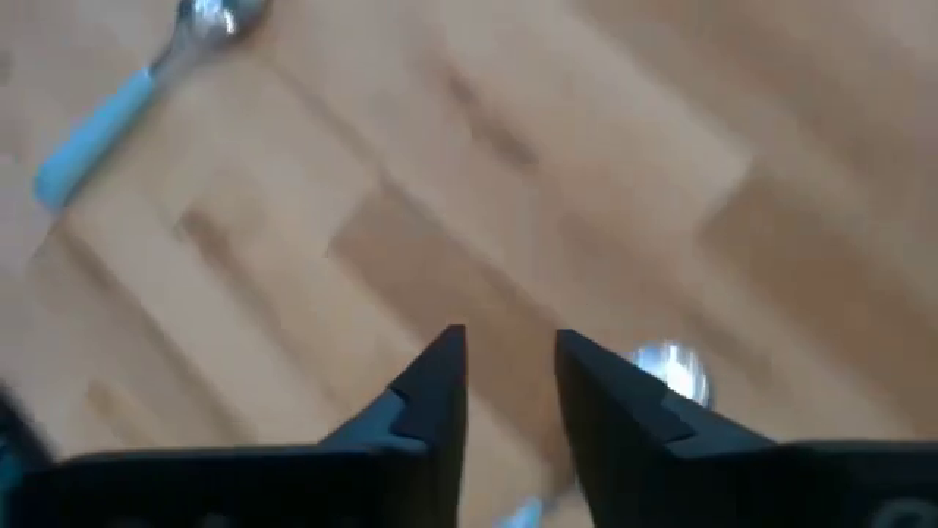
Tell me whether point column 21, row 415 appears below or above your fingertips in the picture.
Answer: below
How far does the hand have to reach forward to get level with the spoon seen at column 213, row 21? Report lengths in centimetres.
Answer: 14.2 cm
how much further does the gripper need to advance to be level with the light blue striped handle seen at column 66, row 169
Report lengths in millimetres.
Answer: 139 mm
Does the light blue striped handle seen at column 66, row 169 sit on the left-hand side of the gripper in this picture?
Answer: yep
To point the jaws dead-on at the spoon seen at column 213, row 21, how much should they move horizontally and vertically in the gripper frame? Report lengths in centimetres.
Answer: left 13.1 cm, up 8.4 cm
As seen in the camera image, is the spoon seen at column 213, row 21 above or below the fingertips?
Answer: above
